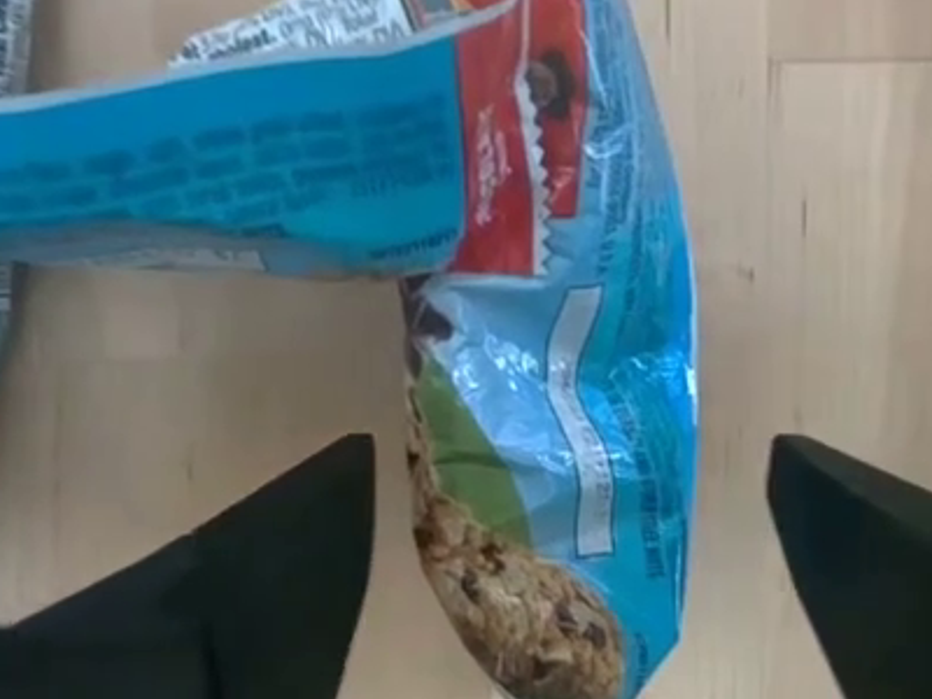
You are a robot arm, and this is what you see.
TCP correction for the blue-wrapped bar at pixel (553, 406) = left by 4 millimetres and up by 18 millimetres
